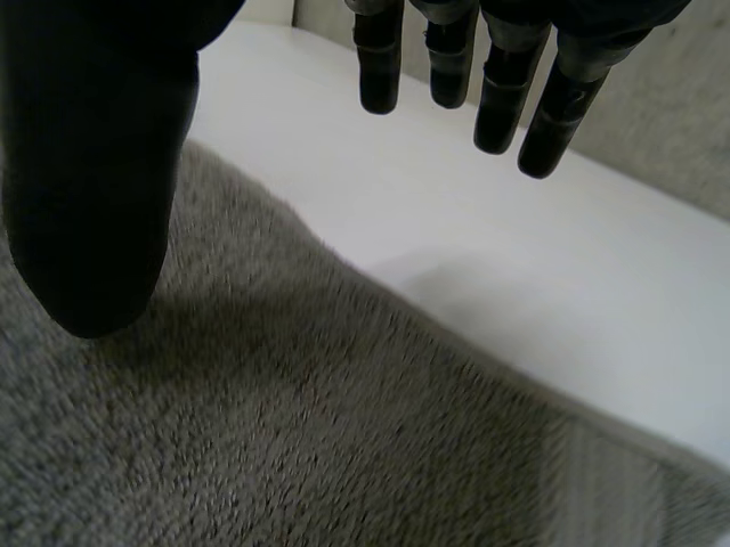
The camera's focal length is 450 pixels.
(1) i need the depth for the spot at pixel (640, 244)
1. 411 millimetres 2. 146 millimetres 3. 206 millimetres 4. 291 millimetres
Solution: 1
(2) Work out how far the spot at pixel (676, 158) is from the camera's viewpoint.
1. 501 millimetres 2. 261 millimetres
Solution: 1
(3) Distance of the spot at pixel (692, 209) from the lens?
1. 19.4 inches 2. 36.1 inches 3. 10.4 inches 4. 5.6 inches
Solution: 1
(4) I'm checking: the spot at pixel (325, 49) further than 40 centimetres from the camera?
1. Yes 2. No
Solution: 1
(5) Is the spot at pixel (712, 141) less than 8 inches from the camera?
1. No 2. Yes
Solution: 1
